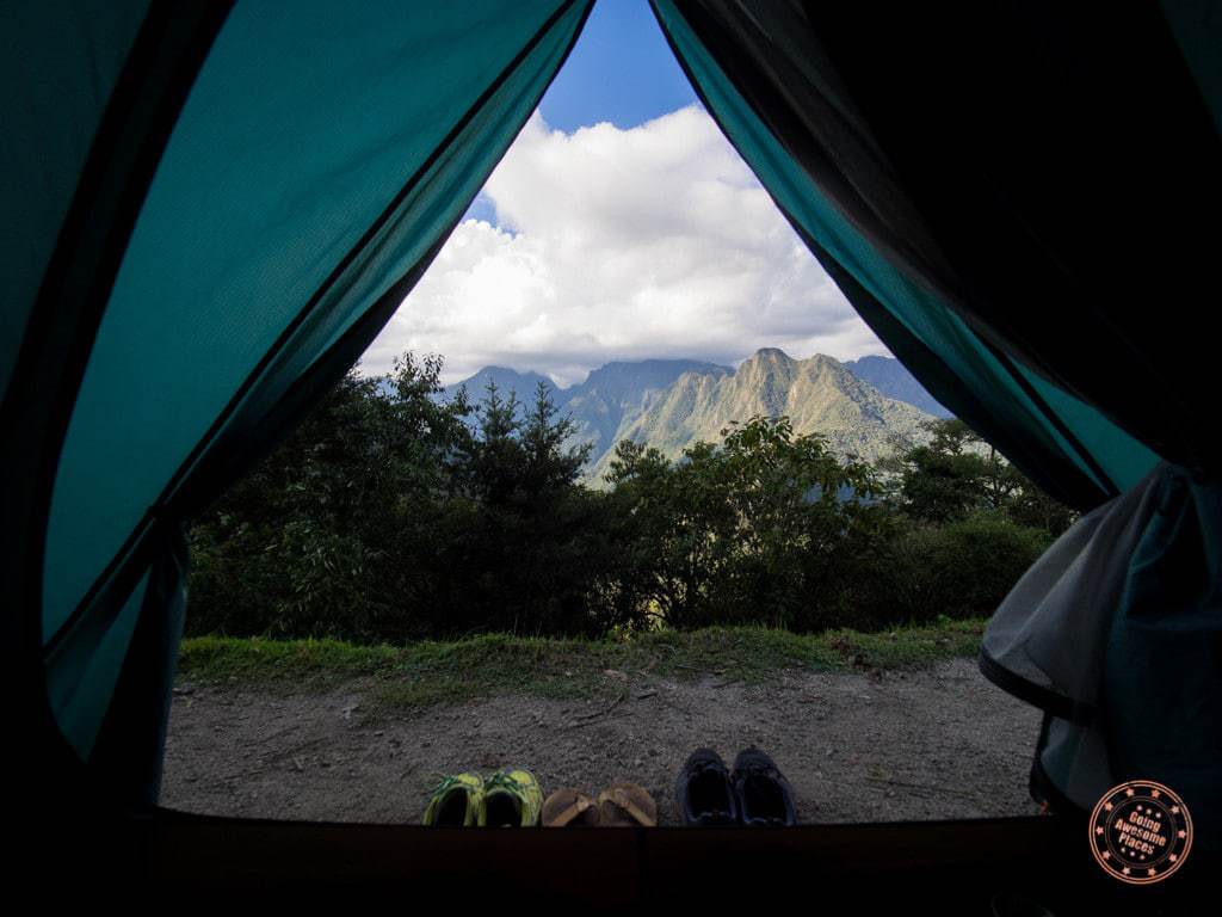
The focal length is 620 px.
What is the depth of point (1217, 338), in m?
0.736
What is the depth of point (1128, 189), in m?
0.708
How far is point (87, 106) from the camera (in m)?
0.735
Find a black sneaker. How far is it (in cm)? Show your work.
Pixel: (761, 792)
Endpoints: (741, 751), (779, 826)
Apparent span = √((779 - 741)² + (826 - 751)²) = 84 px
Actual span ≈ 15.0 cm
Distance from the camera = focal length × actual span / apparent span = 620 × 15.0 / 84 = 110.7 cm
